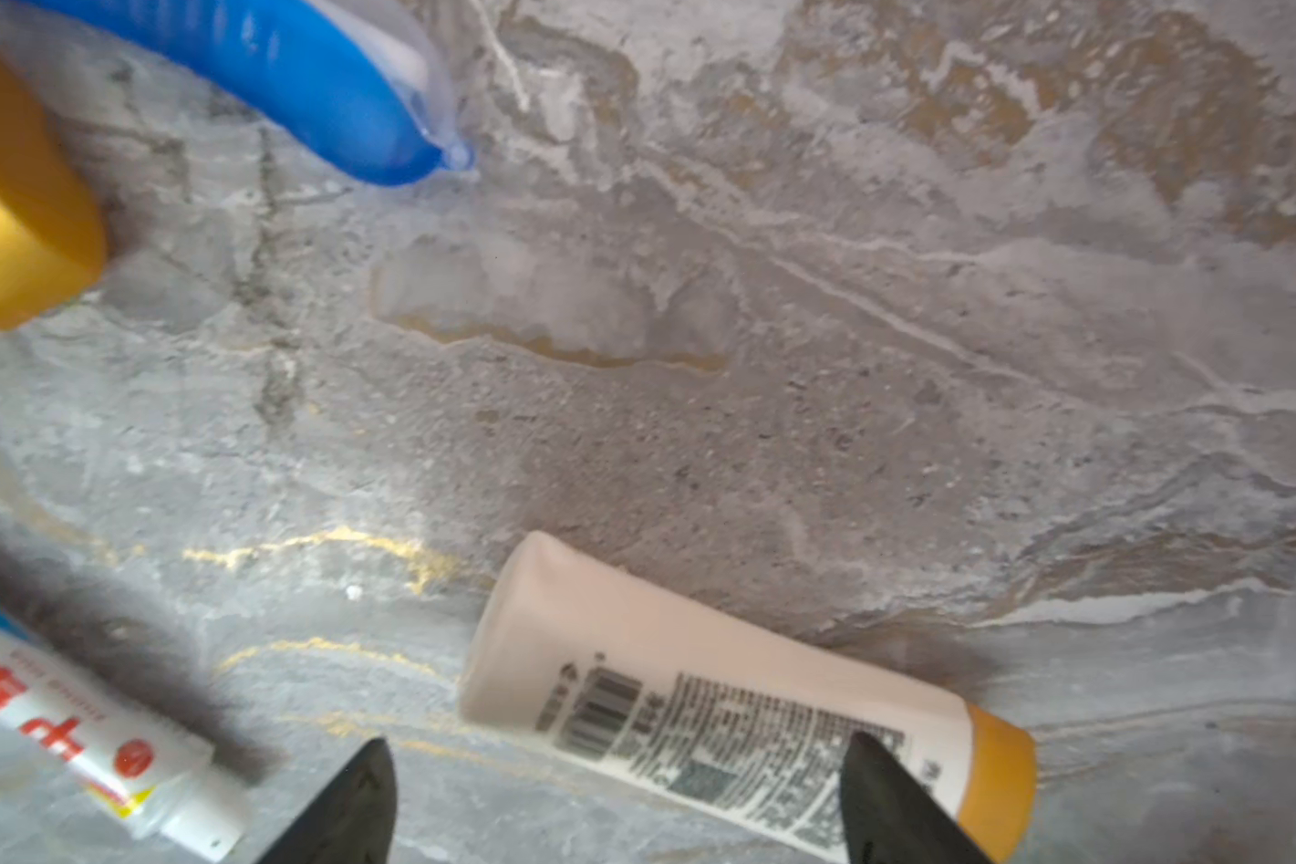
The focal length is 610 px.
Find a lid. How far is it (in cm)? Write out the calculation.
Position in the image: (206, 825)
Edge pixels: (182, 796), (243, 834)
Apparent span = √((243 - 182)² + (834 - 796)²) = 72 px
Physical span ≈ 1.6 cm
Depth = focal length × physical span / apparent span = 610 × 1.6 / 72 = 13.6 cm
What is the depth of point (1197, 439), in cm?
14.0
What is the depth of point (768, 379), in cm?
12.8
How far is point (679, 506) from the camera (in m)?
0.13
